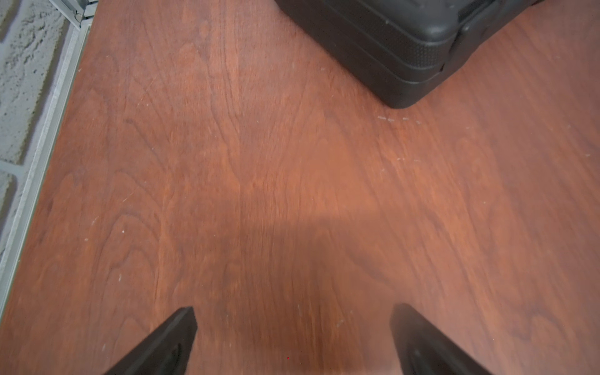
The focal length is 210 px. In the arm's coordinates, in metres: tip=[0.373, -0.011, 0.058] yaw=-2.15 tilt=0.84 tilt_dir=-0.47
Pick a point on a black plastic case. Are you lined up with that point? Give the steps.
Black plastic case: pixel (403, 43)
Going straight down, the gripper lands at: (306, 297)
Gap right in the picture ≈ 0.067 m
Gap up in the picture ≈ 0.136 m
Picture right, in the arm's axes = (cos(yaw), sin(yaw)) = (cos(-2.15), sin(-2.15)) = (-0.547, -0.837)
Picture up, in the arm's axes = (-sin(yaw), cos(yaw)) = (0.837, -0.547)
Move = gap right * picture right + gap up * picture up = 0.067 * (-0.547, -0.837) + 0.136 * (0.837, -0.547) = (0.077, -0.130) m
Goal = tip + move = (0.373, -0.011) + (0.077, -0.130) = (0.450, -0.141) m
Length of the move = sqrt(0.077^2 + (-0.130)^2) = 0.151 m
Lined up (within 0.02 m)? 0.151 >= 0.02, so no
